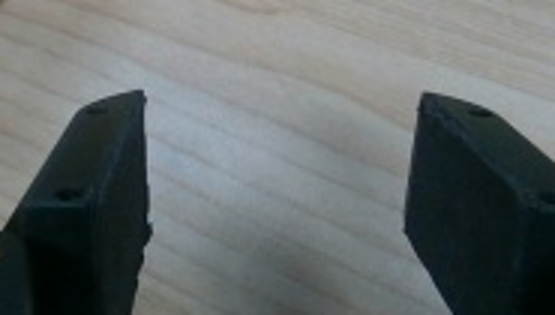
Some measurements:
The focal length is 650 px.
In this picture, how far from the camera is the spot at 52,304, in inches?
3 inches
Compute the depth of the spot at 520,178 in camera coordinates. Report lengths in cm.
8 centimeters
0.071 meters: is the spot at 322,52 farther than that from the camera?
yep
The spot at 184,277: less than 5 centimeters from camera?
nope
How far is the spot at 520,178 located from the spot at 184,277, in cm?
7 centimeters
